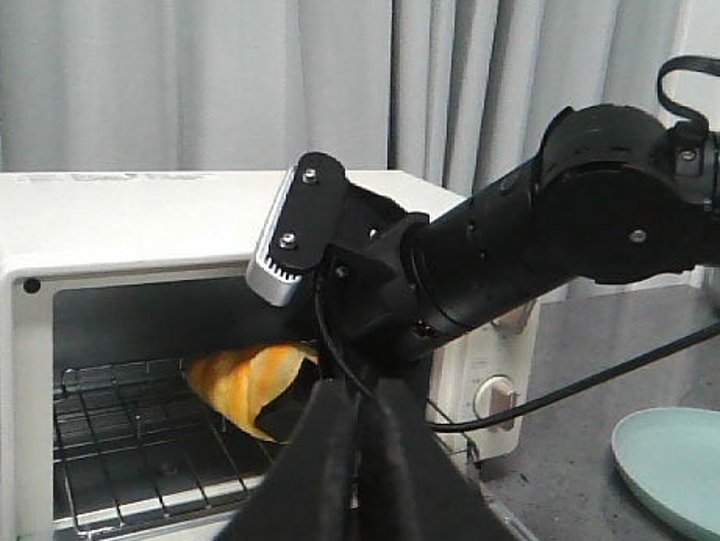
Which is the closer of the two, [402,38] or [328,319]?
[328,319]

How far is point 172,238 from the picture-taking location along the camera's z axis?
0.436m

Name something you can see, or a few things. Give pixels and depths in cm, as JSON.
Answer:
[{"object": "oven", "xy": [130, 208], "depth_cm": 48.2}]

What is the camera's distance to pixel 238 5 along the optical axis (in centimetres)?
68.8

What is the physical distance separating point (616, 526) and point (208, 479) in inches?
11.49

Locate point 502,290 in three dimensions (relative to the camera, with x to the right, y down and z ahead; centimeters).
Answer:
(6.3, 0.9, 34.2)

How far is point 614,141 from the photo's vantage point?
30.1 centimetres

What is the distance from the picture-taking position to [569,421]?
0.709 meters

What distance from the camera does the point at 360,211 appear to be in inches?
14.26

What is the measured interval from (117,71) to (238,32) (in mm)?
114

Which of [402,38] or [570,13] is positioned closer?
[402,38]

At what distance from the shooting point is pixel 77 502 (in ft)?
1.530

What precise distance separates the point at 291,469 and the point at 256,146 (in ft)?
2.205

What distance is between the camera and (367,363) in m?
0.385

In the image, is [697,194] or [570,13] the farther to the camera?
[570,13]

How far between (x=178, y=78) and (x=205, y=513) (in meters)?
0.412

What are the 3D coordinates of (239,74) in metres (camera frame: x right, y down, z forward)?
(-0.112, -0.183, 0.710)

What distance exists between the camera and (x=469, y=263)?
34.4cm
